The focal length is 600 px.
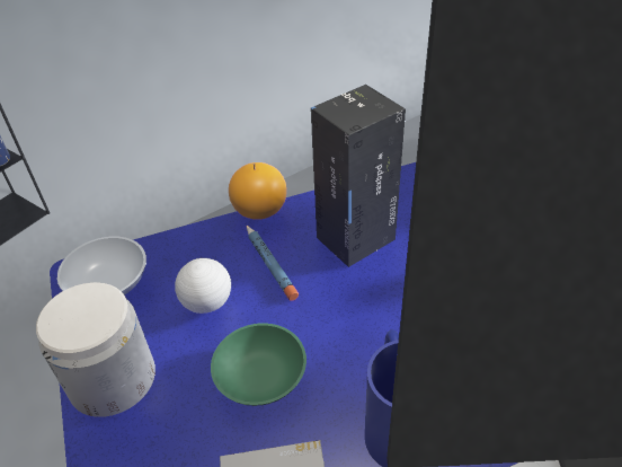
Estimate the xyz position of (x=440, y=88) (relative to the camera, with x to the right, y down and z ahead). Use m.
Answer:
(0.046, -0.052, 0.212)

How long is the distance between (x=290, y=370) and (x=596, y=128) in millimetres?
467

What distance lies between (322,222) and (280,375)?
7.96 inches

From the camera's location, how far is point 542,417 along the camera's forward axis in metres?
0.378

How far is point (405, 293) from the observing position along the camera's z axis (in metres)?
0.296

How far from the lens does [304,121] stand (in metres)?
2.475

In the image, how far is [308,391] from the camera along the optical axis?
0.623 meters

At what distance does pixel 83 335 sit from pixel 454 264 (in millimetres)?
390

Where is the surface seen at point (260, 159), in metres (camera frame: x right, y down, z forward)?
(-0.190, -0.281, 2.299)

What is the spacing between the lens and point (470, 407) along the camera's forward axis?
1.205 ft

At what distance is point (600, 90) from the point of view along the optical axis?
0.214 meters

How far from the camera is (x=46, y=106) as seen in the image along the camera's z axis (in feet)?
8.620

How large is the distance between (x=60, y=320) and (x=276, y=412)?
22.4 cm

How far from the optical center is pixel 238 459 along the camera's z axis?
54.7 centimetres

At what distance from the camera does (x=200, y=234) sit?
0.798 meters

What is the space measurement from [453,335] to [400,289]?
0.402m

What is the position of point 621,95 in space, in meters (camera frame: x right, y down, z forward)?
(0.114, -0.050, 0.216)
